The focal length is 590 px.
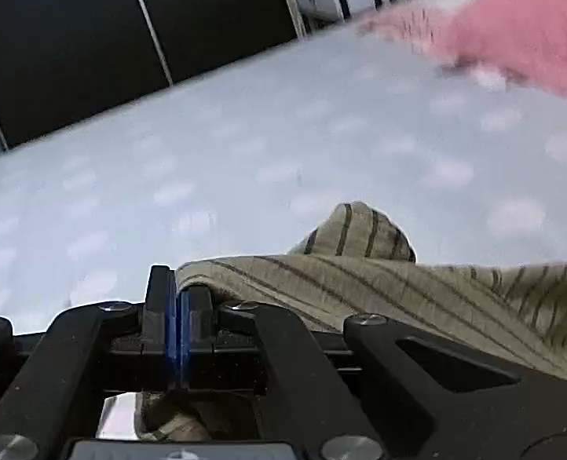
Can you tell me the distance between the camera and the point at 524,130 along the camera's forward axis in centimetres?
81.1

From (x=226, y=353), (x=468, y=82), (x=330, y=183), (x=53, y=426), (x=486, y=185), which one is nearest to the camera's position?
(x=53, y=426)

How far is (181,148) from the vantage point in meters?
1.147

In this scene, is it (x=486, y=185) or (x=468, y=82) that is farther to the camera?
(x=468, y=82)

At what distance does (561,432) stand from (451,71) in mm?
1138

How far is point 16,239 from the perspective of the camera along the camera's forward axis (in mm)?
961

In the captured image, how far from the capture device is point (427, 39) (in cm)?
123.9

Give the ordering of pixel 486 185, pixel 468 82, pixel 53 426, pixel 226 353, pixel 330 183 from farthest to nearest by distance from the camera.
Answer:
pixel 468 82, pixel 330 183, pixel 486 185, pixel 226 353, pixel 53 426

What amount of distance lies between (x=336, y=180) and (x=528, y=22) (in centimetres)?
46.0

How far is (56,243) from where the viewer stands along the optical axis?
2.981 feet

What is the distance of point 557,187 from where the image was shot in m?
0.666

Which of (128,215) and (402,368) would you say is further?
(128,215)

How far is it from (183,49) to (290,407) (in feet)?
8.239

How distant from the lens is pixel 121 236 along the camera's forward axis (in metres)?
0.878

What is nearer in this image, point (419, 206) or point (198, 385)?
point (198, 385)

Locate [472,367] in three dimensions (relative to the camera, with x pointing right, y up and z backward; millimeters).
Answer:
(29, -21, -85)

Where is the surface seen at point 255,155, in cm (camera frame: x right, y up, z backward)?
(-4.8, 12.8, -101.0)

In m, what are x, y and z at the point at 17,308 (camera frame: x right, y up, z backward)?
(-0.362, -0.119, -0.752)

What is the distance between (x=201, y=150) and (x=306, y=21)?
1.351 m

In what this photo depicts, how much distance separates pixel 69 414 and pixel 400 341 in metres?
0.052

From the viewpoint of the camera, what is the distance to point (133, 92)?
2.422m

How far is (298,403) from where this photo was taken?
73mm

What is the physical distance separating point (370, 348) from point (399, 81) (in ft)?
3.650
